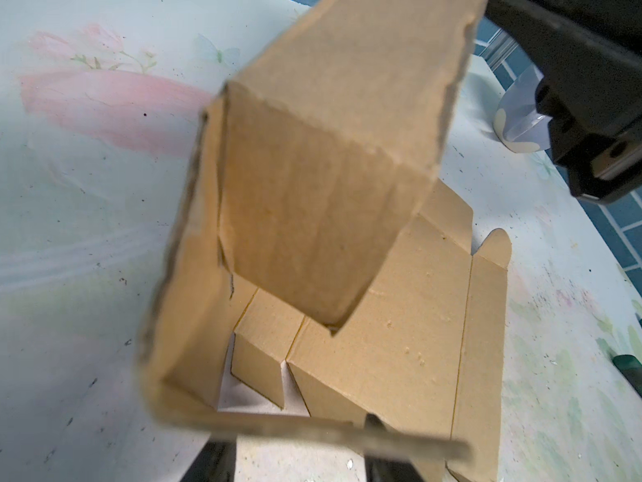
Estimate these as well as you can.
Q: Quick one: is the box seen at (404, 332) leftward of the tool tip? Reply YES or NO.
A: NO
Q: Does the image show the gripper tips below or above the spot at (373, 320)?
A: The gripper tips appear below the spot at (373, 320) in the image.
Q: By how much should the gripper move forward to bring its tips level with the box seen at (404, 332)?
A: 4.6 inches along the approach axis.
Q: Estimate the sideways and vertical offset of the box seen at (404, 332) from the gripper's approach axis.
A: The gripper should go 3.6 inches to the right and 2.3 inches down.
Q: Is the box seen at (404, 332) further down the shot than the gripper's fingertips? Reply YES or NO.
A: NO.
